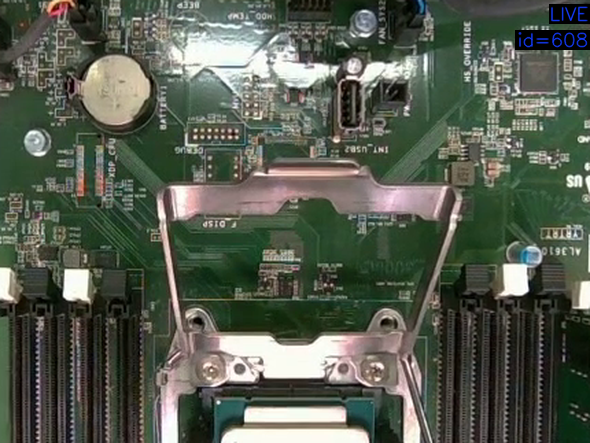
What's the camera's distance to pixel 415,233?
around 16.2cm
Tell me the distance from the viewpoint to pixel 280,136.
around 16.0cm
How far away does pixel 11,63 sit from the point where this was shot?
around 15.5cm
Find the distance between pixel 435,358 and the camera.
around 15.9cm
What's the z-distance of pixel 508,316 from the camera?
around 15.8cm
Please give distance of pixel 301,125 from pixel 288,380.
around 7.4cm
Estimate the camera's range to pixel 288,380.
around 15.3cm
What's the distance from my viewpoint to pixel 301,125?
around 16.1cm
